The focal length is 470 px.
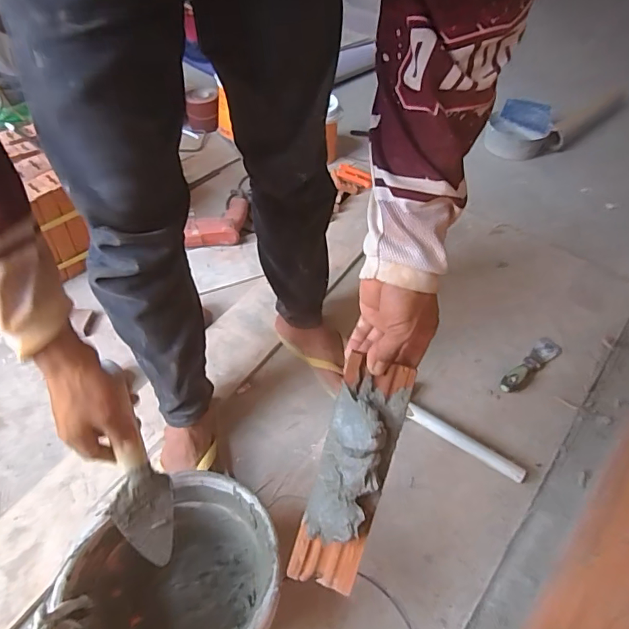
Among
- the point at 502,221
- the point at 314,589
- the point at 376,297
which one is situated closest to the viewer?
the point at 376,297

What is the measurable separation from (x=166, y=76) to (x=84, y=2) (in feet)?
0.361

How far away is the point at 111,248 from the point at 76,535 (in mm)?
468

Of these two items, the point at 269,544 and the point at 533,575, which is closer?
the point at 269,544

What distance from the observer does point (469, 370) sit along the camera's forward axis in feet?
3.147

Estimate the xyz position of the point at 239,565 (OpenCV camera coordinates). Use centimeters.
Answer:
(-10.7, 35.9, 67.3)

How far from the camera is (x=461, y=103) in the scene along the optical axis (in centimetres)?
34.7

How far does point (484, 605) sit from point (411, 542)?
0.128 m

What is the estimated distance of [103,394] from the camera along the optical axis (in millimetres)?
457

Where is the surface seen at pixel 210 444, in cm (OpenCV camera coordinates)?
(-17.4, 21.7, 78.9)

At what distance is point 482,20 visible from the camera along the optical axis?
322 mm

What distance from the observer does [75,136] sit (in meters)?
0.503

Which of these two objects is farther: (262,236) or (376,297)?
(262,236)

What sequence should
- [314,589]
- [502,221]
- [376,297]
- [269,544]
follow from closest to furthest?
[376,297] → [269,544] → [314,589] → [502,221]

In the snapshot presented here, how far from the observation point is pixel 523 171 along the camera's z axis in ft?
4.982

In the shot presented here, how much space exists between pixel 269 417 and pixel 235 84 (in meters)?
0.555

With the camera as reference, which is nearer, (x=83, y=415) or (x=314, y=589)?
(x=83, y=415)

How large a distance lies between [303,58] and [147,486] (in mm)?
557

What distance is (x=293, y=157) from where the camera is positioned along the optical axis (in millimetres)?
634

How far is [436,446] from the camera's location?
0.843 m

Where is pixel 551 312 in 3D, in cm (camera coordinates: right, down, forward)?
(53.0, -0.5, 105.2)

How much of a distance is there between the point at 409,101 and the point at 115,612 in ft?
2.210

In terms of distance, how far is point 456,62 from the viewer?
0.331 meters
